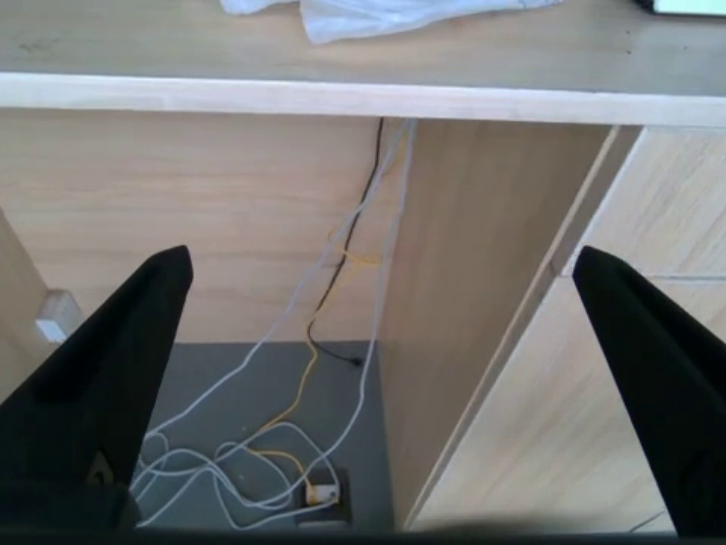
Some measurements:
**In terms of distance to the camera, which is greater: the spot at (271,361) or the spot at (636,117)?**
The spot at (271,361).

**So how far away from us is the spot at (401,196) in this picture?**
Around 90.1 cm.

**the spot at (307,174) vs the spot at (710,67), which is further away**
The spot at (307,174).

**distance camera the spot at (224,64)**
Around 27.2 cm.

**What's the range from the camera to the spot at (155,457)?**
Around 104.1 cm.

